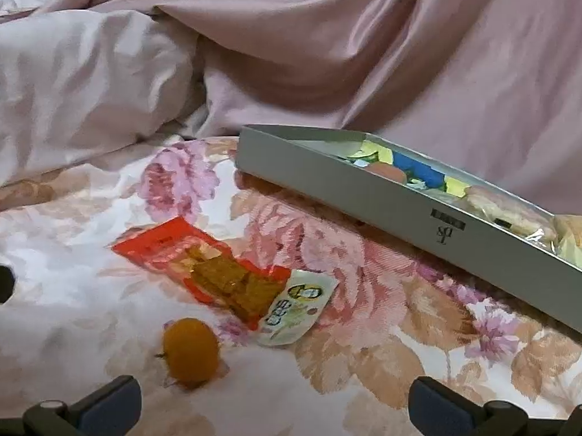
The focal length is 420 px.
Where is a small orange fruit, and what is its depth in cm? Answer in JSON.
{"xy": [191, 350], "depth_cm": 22.5}
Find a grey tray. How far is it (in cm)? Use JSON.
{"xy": [411, 220], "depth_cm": 26.7}
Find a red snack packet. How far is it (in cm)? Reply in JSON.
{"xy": [202, 268], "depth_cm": 31.4}
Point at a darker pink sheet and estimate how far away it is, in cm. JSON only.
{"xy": [496, 29], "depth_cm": 47.7}
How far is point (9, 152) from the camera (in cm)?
31.7
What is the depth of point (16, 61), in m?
0.295
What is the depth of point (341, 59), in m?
0.464
